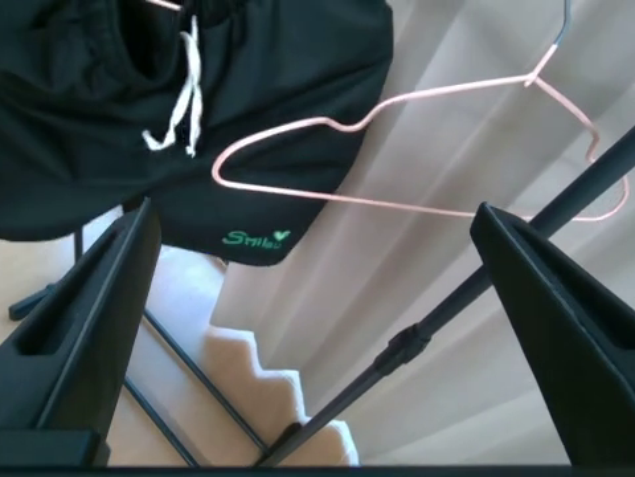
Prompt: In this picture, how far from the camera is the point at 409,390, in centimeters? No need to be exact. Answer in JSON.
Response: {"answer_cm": 99}

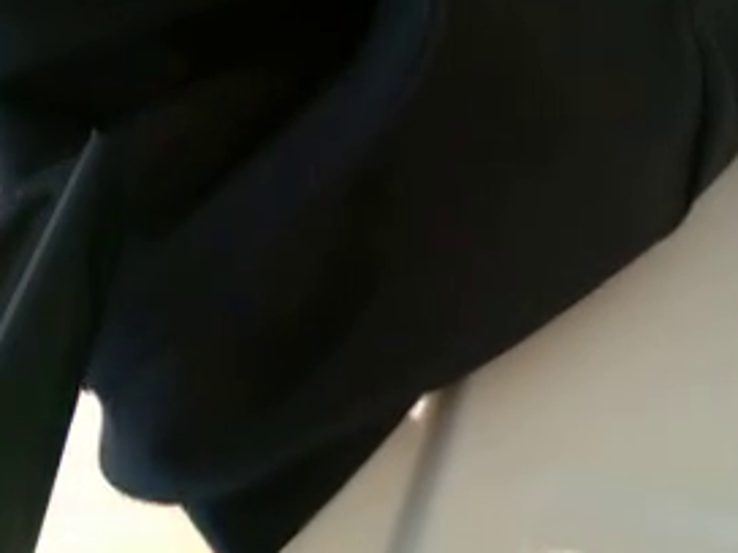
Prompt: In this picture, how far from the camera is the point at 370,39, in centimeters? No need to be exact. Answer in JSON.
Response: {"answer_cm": 15}

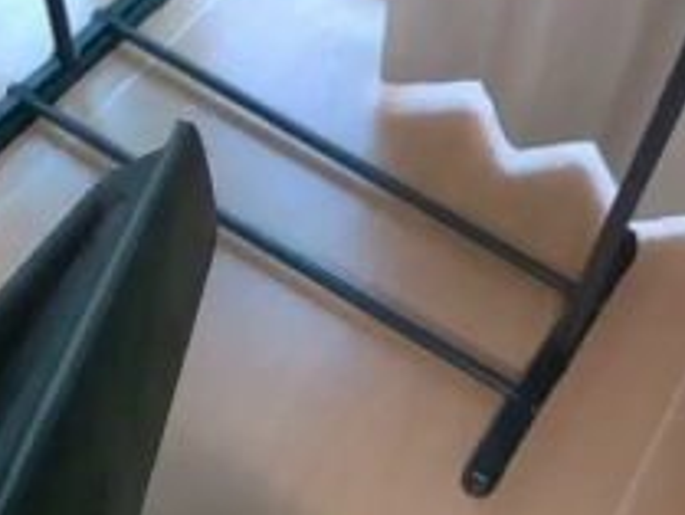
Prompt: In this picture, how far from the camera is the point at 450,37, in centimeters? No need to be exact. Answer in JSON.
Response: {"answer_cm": 137}

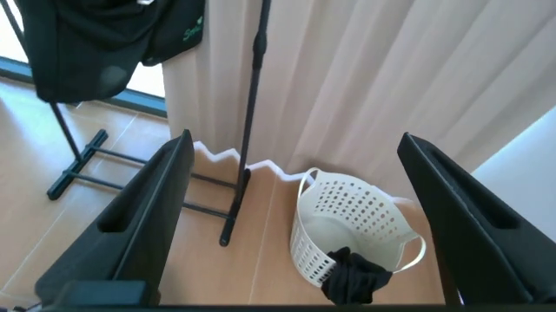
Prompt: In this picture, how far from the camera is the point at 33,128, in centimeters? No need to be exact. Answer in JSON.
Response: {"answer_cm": 136}

